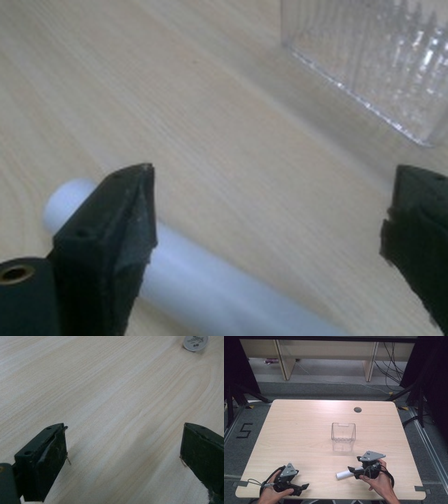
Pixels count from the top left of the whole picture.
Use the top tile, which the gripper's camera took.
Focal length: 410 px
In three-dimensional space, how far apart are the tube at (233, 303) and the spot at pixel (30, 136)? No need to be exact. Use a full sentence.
From the tube at (233, 303) to the spot at pixel (30, 136) it is 5 in.
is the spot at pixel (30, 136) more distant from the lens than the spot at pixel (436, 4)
Yes.
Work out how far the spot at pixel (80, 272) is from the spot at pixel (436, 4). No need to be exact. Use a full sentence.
Going straight from the spot at pixel (80, 272) to the spot at pixel (436, 4) covers 5 in.
